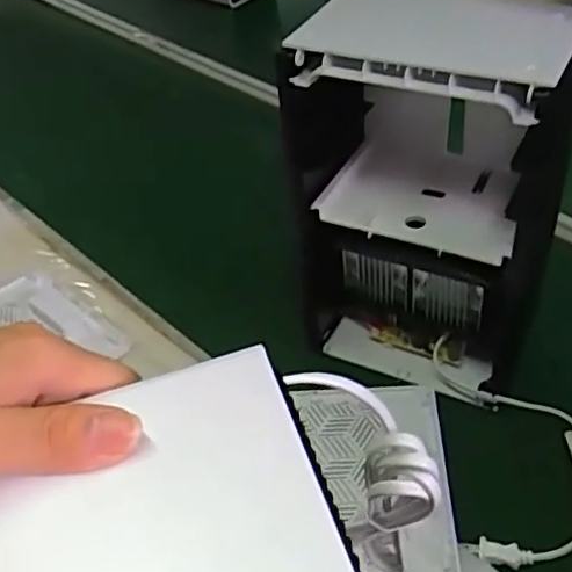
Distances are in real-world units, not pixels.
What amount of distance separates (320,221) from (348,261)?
0.076 metres

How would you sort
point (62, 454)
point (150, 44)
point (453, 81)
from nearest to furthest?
point (62, 454) < point (453, 81) < point (150, 44)

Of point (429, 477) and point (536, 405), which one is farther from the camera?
point (536, 405)

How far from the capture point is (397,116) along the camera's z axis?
67.6 cm

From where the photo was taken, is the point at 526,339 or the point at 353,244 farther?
the point at 526,339

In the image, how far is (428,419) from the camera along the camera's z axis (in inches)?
25.67

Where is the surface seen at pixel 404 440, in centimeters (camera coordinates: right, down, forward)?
(5.5, 7.2, 32.4)

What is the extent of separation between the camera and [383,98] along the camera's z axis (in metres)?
0.668

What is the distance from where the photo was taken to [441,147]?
2.207 feet

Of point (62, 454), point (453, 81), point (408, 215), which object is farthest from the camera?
point (408, 215)

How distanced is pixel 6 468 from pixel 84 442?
2.8cm

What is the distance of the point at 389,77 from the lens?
1.635 ft

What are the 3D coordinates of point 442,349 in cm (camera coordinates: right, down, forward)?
(16.2, 6.6, 72.0)

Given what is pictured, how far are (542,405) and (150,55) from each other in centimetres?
109.3

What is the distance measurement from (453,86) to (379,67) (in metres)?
0.054

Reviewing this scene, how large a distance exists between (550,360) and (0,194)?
2.571ft

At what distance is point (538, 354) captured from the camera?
72.9 centimetres

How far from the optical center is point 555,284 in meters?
0.788

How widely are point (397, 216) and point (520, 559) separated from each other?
30.2cm

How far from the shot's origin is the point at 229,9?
155.1 centimetres

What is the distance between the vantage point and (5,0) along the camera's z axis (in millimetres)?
1748

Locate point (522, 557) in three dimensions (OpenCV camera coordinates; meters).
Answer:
(0.189, 0.216, 0.552)
